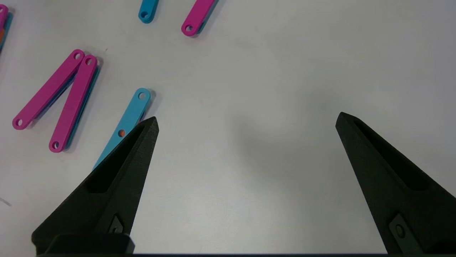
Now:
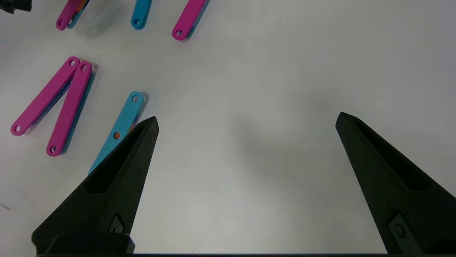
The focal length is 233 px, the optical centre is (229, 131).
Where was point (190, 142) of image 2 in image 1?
[197, 142]
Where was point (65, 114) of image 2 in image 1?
[69, 109]
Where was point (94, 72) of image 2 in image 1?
[99, 67]
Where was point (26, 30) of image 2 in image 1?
[30, 20]
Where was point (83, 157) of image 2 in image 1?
[86, 154]
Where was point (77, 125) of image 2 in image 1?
[80, 121]
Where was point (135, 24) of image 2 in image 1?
[143, 17]
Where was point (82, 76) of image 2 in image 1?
[86, 70]
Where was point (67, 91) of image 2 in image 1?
[71, 85]
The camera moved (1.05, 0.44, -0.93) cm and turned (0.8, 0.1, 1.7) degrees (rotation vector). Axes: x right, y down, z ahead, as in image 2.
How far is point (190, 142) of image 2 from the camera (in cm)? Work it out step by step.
In image 1: (197, 142)
Lens distortion: small
With the camera's turn undone = (197, 142) rotated by (-0.8, -0.1, -1.7) degrees = (197, 146)
Disparity in x = 197 - 190 = 7 px, too small to triangulate
Depth by eye: about 27.8 cm
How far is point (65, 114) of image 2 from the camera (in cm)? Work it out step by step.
In image 1: (69, 109)
Lens distortion: small
With the camera's turn undone = (69, 109) rotated by (-0.8, -0.1, -1.7) degrees = (68, 117)
Disparity in x = 68 - 65 = 3 px, too small to triangulate
Depth by eye: about 29.6 cm
